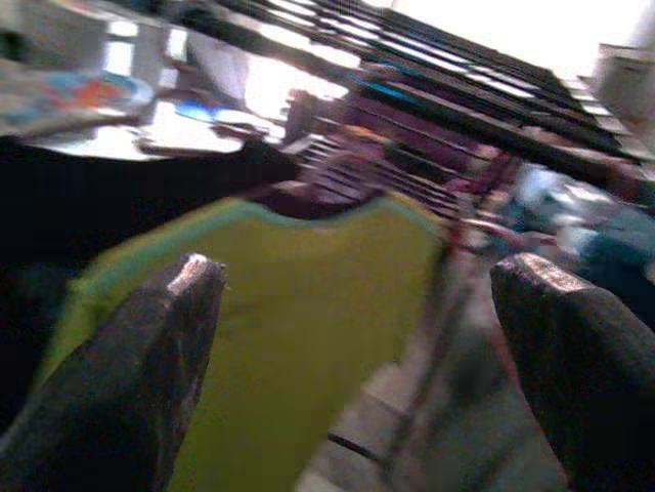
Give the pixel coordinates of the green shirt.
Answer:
(306,306)

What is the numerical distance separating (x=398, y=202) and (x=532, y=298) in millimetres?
366

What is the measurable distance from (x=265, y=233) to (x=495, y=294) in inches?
10.07

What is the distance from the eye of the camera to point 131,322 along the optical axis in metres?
0.066

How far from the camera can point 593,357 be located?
0.066 metres

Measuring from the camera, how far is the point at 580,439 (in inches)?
2.72

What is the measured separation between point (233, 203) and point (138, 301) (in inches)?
9.81

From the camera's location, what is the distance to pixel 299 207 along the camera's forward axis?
1.158 feet

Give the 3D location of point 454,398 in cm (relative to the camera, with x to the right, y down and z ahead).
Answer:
(26.8, 32.2, 87.3)

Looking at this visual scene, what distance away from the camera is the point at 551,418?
0.077 meters

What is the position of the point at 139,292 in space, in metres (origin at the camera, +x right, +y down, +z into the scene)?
(-0.033, 0.008, 0.072)

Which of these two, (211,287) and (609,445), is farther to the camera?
(211,287)

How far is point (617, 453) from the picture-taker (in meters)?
0.063

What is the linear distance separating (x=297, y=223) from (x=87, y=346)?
0.971 ft

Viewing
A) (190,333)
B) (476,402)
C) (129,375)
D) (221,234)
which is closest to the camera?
(129,375)

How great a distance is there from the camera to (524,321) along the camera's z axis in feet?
0.278

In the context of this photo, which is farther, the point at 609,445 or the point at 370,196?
the point at 370,196

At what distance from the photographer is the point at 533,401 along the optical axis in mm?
82
